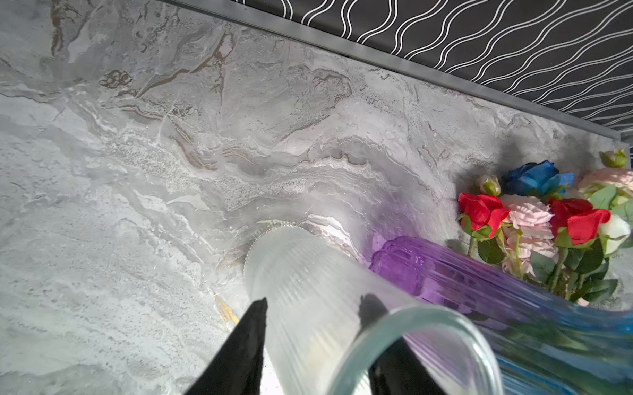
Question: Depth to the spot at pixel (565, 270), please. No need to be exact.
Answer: 31 centimeters

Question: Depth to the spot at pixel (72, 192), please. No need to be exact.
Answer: 20 centimeters

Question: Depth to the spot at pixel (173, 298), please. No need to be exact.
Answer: 22 centimeters

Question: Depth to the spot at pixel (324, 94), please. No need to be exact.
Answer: 28 centimeters

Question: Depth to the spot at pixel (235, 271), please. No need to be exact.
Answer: 24 centimeters

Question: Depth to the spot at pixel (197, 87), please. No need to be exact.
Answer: 23 centimeters

